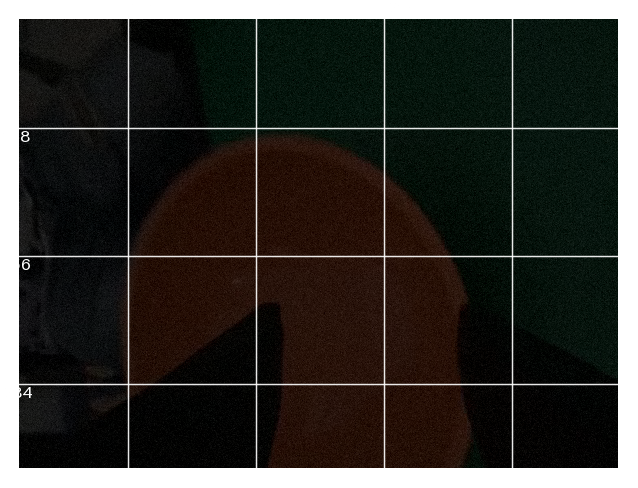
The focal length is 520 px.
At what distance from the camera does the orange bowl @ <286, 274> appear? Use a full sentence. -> Measured from the camera, the orange bowl @ <286, 274> is 0.353 m away.
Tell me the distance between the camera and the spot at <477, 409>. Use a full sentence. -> The range from the camera to the spot at <477, 409> is 0.094 m.
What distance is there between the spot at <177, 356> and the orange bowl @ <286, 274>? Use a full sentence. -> The distance from the spot at <177, 356> to the orange bowl @ <286, 274> is 0.087 m.
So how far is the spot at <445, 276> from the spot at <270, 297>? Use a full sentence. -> The 3D distance between the spot at <445, 276> and the spot at <270, 297> comes to 0.153 m.
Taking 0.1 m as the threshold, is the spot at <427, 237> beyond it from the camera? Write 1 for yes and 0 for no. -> 1
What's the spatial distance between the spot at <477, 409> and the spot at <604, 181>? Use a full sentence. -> The distance from the spot at <477, 409> to the spot at <604, 181> is 0.231 m.
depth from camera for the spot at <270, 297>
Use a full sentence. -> The estimated depth of the spot at <270, 297> from the camera is 0.355 m.
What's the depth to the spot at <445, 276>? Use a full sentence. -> The z-distance from the camera to the spot at <445, 276> is 0.232 m.
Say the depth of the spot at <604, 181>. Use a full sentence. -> The z-distance from the camera to the spot at <604, 181> is 0.278 m.
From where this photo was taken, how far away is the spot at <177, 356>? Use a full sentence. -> The depth at the spot at <177, 356> is 0.337 m.
